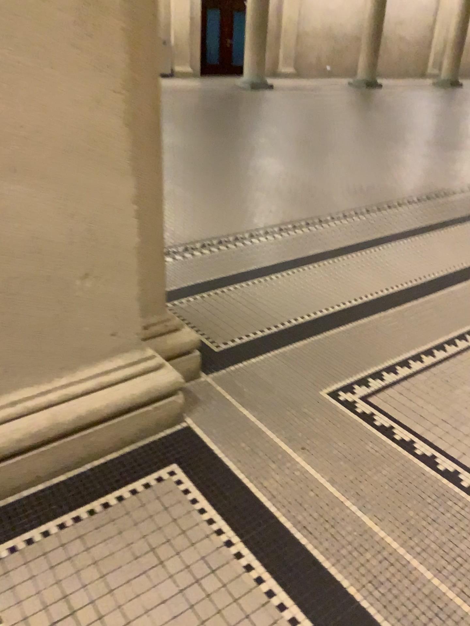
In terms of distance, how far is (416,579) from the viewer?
1.23 m

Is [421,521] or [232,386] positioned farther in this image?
[232,386]

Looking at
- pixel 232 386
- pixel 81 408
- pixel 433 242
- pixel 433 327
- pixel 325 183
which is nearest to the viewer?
pixel 81 408

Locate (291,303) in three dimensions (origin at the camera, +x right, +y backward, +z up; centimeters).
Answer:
(28, -251, 1)

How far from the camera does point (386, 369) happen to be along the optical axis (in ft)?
6.64

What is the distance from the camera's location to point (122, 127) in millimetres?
1289

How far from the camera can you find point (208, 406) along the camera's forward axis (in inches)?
69.8

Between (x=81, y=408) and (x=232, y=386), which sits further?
(x=232, y=386)

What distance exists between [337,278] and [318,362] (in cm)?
85

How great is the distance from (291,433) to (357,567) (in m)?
0.49

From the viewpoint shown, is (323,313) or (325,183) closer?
(323,313)

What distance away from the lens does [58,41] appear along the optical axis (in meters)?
1.13

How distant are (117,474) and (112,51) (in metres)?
1.10

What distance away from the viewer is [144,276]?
5.61ft

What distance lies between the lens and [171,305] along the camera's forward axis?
7.91 feet

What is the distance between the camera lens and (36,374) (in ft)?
4.63

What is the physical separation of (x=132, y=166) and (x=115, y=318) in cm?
43

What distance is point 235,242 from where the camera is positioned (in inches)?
128

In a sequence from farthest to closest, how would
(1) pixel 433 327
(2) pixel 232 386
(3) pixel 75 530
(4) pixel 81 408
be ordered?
(1) pixel 433 327 > (2) pixel 232 386 > (4) pixel 81 408 > (3) pixel 75 530

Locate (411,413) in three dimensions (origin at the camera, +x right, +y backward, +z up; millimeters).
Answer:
(607, -1786, -367)

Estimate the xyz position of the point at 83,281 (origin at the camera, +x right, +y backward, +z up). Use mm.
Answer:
(-401, -1386, 66)

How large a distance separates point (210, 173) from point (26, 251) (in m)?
3.47

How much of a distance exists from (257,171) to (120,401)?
3.55m
